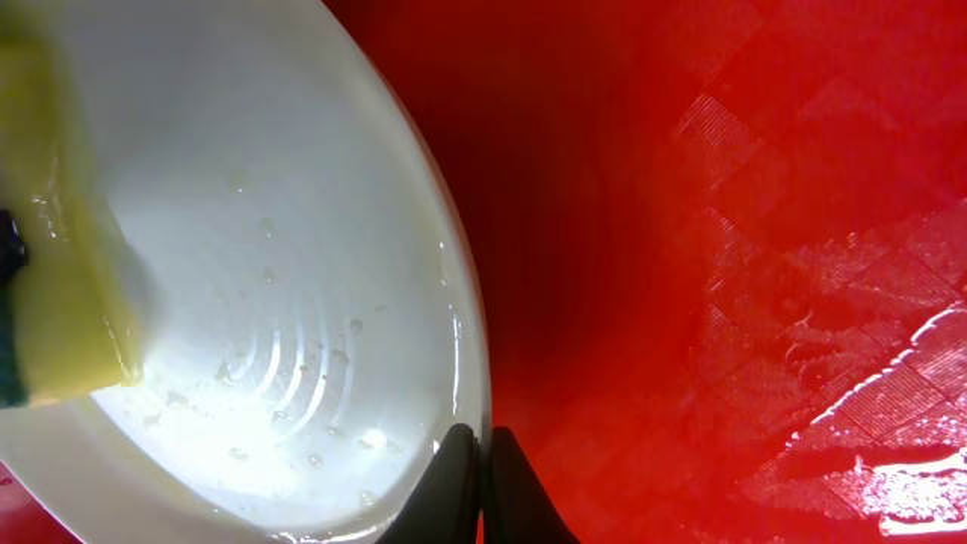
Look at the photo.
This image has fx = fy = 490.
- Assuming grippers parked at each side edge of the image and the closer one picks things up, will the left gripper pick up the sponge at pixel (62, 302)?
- yes
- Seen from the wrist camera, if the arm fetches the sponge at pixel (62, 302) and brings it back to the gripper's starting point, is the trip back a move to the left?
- no
